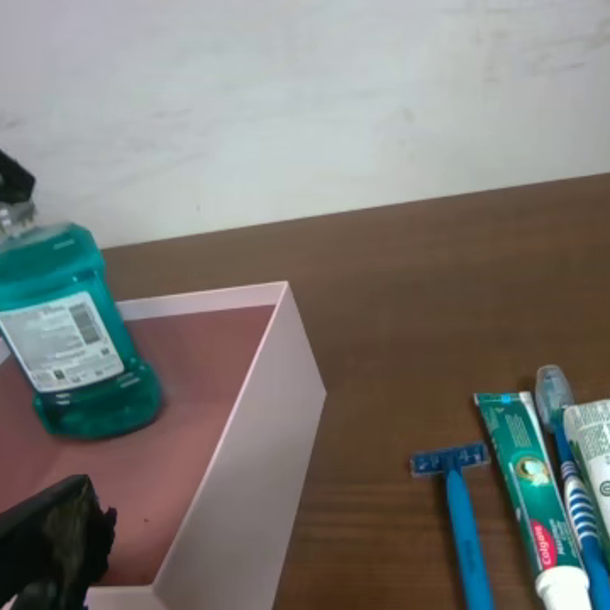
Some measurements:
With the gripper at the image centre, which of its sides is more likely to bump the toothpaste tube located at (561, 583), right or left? Right
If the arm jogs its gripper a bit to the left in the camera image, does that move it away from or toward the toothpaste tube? Away from
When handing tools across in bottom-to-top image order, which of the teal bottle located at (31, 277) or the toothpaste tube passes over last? The teal bottle
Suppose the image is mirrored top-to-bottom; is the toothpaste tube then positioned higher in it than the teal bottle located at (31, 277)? Yes
